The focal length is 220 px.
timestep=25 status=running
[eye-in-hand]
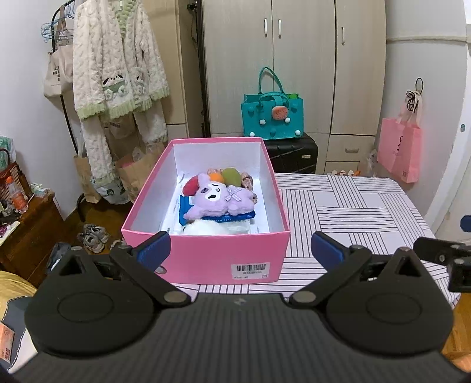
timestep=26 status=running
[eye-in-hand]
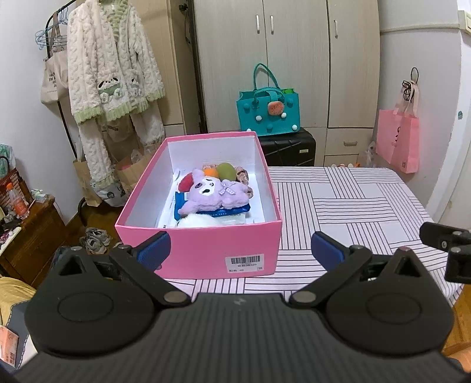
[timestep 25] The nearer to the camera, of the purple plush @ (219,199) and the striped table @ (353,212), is the purple plush.
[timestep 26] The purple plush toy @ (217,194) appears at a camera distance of 366 millimetres.
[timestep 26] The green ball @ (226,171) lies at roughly 446 millimetres from the camera.
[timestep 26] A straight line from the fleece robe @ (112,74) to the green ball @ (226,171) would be 790 millimetres long.
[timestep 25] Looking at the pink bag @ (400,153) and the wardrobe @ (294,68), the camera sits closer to the pink bag.
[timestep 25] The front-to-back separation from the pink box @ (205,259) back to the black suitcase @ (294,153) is 790 millimetres.
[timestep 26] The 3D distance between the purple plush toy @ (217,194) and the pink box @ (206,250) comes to 125 millimetres.
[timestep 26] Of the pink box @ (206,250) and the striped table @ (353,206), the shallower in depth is the pink box.
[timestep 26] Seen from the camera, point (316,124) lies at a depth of 1214 millimetres.
